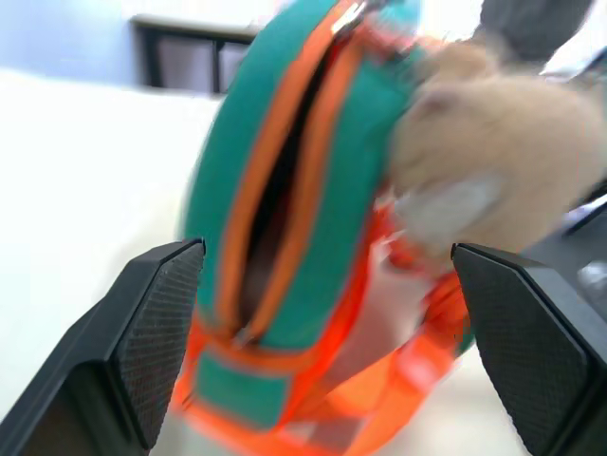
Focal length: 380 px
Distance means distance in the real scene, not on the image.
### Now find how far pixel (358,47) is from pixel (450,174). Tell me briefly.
Just about 0.051 m.

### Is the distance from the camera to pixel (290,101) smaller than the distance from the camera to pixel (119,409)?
No.

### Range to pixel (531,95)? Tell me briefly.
Looks like 0.118 m.

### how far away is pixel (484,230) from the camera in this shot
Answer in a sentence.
It's roughly 0.125 m from the lens.

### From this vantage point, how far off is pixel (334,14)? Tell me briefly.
0.123 m or so.

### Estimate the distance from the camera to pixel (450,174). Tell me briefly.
Estimated at 0.120 m.

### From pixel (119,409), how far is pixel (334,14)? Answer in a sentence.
That's roughly 0.126 m.

